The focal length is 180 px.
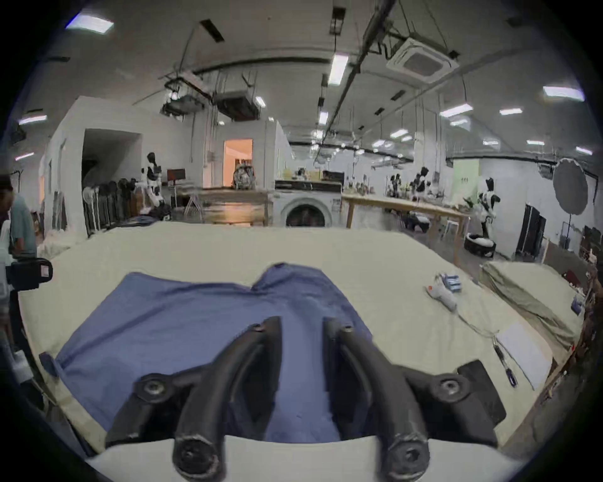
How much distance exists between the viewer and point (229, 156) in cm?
617.5

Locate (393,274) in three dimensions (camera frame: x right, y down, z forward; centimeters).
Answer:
(31.9, 11.4, 55.8)

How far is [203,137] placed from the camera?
4.881 m

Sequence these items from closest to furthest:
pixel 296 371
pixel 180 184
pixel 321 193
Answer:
pixel 296 371 → pixel 321 193 → pixel 180 184

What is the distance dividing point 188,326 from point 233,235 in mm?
615

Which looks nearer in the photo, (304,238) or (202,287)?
(202,287)

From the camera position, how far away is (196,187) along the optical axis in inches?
207.74

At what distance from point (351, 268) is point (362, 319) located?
0.824 feet

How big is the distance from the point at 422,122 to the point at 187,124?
334.87 inches

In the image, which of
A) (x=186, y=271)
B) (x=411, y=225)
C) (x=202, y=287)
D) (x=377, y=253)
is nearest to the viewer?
(x=202, y=287)

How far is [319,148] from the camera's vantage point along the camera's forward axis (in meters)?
7.750

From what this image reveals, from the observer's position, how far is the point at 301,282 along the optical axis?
0.457 m

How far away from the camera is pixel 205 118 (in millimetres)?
4668

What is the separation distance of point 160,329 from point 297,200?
1.376 meters

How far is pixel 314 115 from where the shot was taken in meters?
7.371

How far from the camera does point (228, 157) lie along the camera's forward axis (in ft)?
20.194

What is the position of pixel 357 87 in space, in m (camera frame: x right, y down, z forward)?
(2.321, -6.379, 5.378)

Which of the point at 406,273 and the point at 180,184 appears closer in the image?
the point at 406,273

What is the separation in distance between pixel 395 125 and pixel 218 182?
8208 mm

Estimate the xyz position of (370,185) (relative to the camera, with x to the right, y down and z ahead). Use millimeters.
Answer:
(3205, -2603, 7691)

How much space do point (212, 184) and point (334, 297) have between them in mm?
6886

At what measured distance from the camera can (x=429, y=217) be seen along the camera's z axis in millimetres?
3894

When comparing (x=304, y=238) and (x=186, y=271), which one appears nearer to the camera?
(x=186, y=271)
